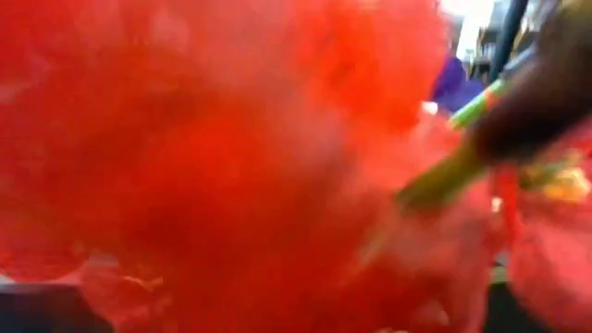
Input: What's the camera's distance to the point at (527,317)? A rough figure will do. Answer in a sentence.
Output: The photo places the point at (527,317) at a depth of 59 millimeters.
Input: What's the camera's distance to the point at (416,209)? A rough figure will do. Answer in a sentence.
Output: The photo places the point at (416,209) at a depth of 58 millimeters.
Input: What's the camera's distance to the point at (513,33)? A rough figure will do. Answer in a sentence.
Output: The photo places the point at (513,33) at a depth of 938 millimeters.
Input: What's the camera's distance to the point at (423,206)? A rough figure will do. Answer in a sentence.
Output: The photo places the point at (423,206) at a depth of 58 millimeters.
